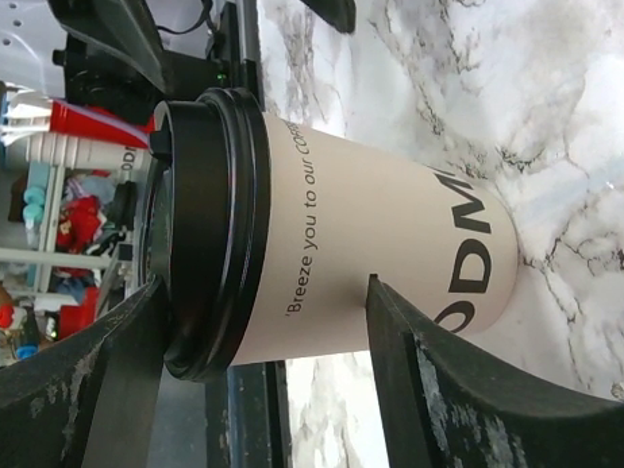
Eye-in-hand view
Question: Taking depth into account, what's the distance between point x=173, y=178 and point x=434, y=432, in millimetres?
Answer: 81 millimetres.

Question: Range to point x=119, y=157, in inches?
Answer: 35 inches.

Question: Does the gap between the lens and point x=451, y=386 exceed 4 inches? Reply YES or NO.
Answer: NO.

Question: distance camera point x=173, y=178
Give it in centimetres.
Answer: 13 centimetres.

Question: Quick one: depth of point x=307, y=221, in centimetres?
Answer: 14 centimetres.

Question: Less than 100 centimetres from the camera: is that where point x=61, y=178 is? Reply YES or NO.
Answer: NO.

